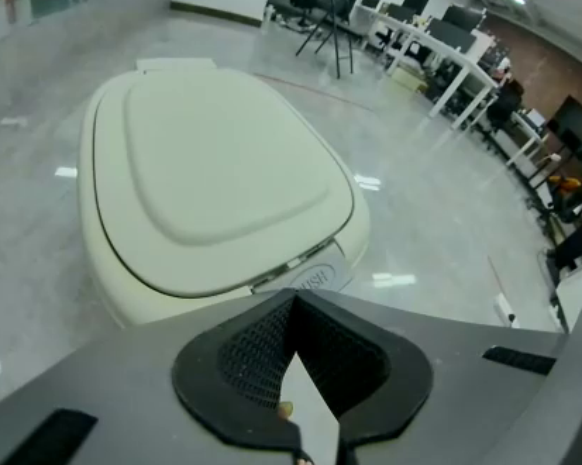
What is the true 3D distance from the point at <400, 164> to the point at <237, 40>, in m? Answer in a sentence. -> It's about 1.57 metres.
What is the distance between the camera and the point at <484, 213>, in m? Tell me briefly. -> Maybe 1.17 metres.
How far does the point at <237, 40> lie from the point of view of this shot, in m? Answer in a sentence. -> I'd estimate 1.24 metres.
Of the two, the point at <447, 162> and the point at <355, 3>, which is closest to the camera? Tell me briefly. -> Going with the point at <447, 162>.
